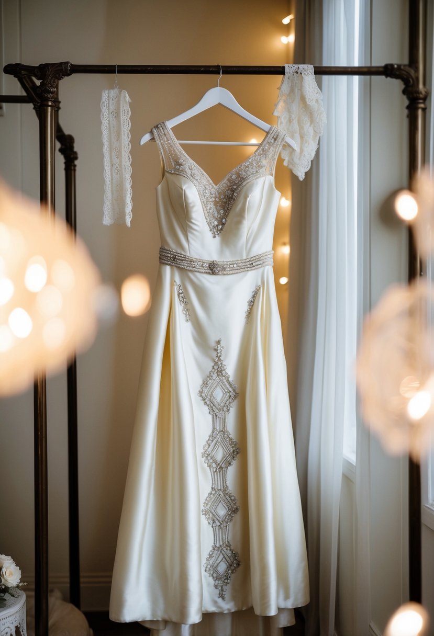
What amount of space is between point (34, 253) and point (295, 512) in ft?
5.47

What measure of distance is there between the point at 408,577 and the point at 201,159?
1909mm

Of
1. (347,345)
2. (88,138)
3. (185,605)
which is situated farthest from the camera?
(88,138)

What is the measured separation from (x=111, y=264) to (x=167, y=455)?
1154 mm

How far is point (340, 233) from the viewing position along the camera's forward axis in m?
1.83

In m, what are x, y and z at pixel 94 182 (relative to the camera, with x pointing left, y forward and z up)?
(0.58, 2.52, 0.65)

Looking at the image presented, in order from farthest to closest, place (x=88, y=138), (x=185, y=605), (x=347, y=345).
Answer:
(x=88, y=138)
(x=347, y=345)
(x=185, y=605)

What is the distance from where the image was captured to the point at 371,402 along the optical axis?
1.64 m

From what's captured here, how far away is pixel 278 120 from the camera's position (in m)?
1.63

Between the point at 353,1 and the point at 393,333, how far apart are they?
1165 millimetres

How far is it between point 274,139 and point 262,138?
89cm

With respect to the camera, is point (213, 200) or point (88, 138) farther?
point (88, 138)

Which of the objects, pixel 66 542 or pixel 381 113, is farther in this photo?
pixel 66 542

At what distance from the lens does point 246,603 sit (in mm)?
1712

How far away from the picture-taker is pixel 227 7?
251 centimetres

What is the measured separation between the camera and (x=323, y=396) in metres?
1.88

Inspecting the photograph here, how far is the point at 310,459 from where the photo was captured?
6.63ft

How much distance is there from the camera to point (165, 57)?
2508 mm

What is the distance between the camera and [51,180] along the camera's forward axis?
1552 mm

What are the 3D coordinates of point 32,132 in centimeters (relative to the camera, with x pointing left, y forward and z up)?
(87, 250, 88)

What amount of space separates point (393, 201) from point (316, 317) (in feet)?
1.84

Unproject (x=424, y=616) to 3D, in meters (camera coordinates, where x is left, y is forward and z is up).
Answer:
(-0.57, 1.45, -0.82)

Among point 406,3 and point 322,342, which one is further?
point 322,342
